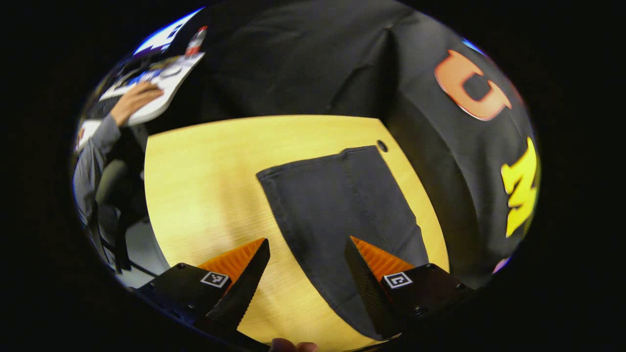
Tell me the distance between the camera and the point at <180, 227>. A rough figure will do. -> 5 inches
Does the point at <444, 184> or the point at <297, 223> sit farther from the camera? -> the point at <444, 184>
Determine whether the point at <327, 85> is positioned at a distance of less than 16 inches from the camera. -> no
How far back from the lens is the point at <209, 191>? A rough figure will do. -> 7 inches
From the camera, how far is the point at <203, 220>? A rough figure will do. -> 6 inches
